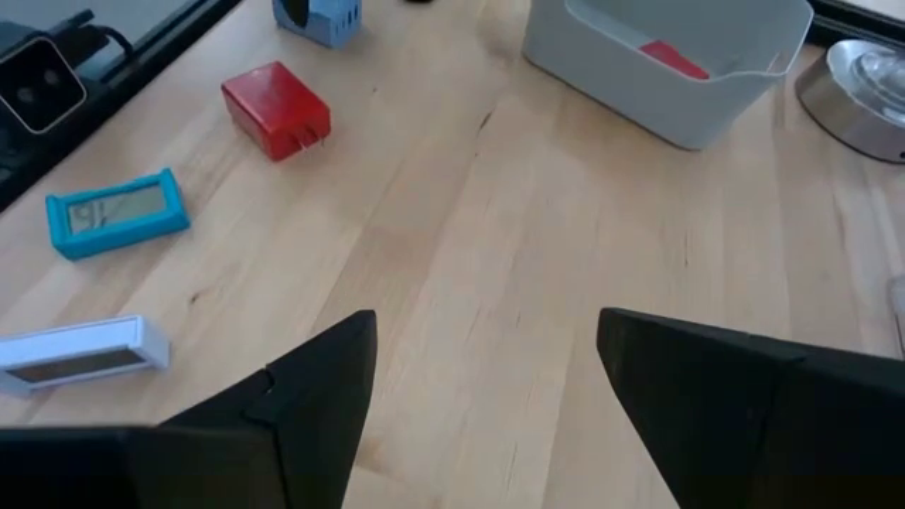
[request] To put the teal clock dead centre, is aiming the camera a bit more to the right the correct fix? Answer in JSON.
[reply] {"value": "no"}
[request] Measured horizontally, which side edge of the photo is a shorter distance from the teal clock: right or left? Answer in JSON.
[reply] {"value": "left"}
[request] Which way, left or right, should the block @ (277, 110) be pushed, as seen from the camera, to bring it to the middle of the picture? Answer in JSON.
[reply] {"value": "right"}
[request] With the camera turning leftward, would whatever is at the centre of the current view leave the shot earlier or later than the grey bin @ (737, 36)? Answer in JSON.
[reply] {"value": "later"}
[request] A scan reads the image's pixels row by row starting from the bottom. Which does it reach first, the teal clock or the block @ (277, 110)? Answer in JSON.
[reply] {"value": "the teal clock"}
